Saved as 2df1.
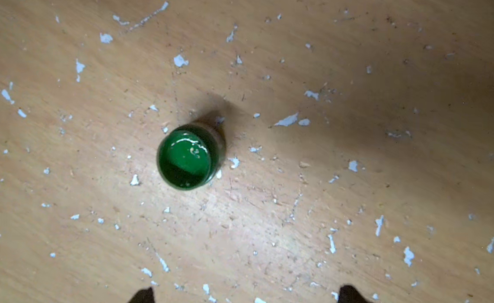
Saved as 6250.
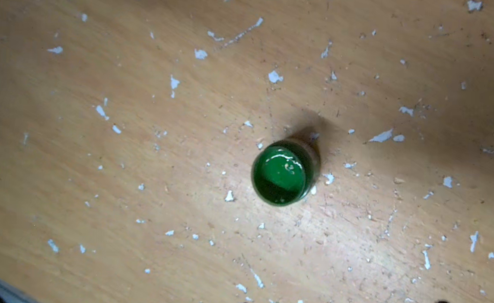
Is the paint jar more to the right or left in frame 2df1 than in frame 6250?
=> left
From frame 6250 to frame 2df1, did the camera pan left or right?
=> right
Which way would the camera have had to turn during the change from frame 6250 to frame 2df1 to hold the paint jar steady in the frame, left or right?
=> left
